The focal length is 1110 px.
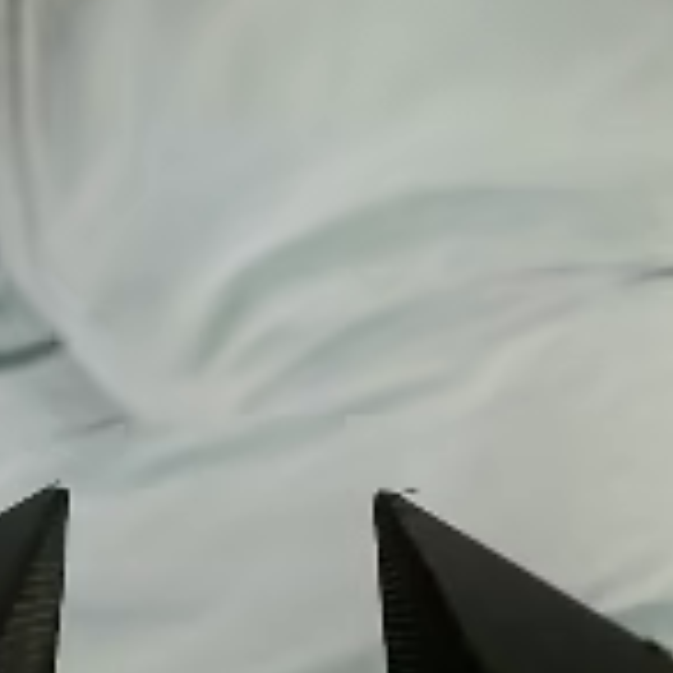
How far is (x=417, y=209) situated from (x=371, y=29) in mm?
46

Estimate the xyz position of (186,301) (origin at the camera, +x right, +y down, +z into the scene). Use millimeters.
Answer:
(-31, -7, 230)

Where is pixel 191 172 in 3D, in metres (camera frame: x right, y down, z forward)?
(-0.028, -0.032, 0.212)

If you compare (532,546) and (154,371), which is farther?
(532,546)

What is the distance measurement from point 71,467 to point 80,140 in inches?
3.15

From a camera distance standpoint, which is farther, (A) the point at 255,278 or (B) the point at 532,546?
(B) the point at 532,546

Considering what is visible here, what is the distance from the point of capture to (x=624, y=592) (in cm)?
39.1

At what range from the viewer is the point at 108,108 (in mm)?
197

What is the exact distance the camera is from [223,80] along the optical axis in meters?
0.204

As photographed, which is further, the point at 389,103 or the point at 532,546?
the point at 532,546

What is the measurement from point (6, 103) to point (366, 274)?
0.299ft

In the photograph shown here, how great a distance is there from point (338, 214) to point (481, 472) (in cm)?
10.8

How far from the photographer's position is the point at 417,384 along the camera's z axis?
0.915ft

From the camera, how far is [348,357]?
262mm

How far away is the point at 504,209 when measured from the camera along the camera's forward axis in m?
0.256

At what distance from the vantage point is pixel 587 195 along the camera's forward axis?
265 mm

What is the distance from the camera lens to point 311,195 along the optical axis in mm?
228

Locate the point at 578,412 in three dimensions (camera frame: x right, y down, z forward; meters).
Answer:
(0.067, 0.021, 0.317)

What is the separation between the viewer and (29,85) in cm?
18.9

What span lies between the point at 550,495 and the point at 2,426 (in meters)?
0.173

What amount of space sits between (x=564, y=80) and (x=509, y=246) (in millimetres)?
41
